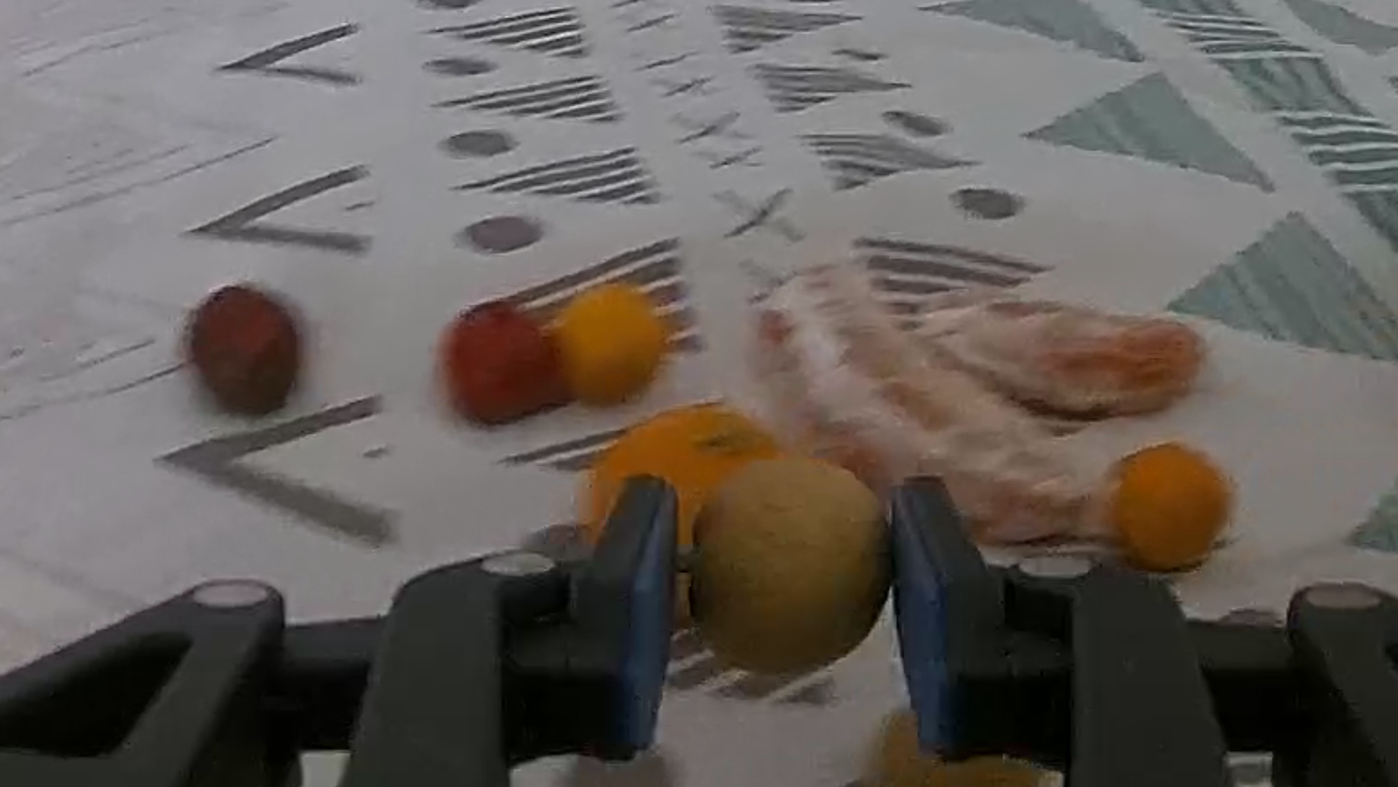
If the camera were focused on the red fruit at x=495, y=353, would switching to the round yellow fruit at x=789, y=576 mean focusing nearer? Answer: Yes.
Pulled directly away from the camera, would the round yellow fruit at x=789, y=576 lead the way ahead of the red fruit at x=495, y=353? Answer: No.
